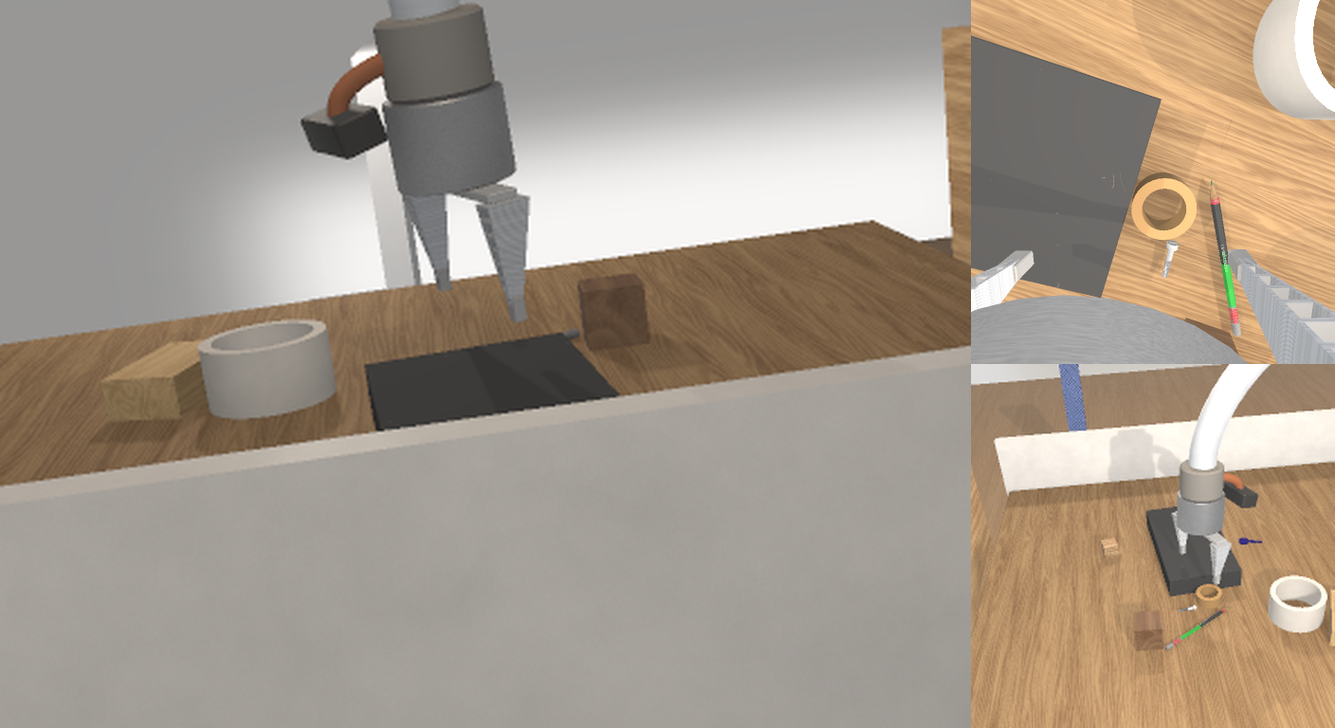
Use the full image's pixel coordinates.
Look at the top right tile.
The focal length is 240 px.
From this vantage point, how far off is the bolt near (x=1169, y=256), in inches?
7.7 inches
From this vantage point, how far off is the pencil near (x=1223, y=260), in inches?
7.9 inches
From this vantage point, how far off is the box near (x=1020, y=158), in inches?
5.6 inches
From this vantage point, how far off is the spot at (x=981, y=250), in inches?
6.1 inches
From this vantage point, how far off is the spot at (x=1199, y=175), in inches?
7.4 inches
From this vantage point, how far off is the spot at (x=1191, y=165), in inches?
7.3 inches
